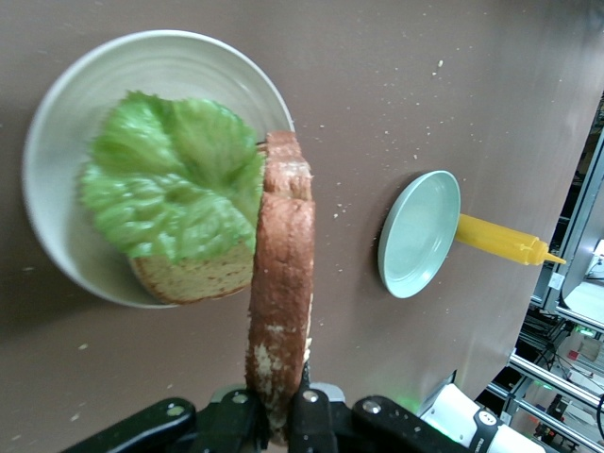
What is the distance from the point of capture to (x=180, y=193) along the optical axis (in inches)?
9.86

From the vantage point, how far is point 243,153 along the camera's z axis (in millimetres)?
269

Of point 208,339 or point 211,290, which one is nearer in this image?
point 211,290

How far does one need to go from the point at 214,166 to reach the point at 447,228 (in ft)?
1.479

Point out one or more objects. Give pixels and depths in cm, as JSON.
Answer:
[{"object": "lettuce", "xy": [170, 185], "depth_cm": 24.7}, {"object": "held slice", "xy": [281, 311], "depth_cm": 10.9}]

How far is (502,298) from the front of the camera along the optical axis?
1.075m

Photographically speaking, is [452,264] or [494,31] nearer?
[494,31]

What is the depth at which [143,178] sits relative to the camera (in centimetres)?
24.1

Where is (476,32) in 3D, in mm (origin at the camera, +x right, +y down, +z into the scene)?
(240, -279, 509)

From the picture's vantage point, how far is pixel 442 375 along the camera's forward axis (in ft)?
2.960

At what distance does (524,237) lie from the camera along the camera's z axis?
562 mm

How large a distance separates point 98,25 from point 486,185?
68.7 centimetres

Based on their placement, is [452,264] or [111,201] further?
[452,264]

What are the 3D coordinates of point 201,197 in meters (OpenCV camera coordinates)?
(-0.073, -0.023, 0.257)

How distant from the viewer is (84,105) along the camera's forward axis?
0.217 metres

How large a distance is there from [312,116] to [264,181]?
0.839 ft

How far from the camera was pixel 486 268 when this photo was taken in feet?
2.869

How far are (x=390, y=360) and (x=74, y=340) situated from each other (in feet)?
1.739
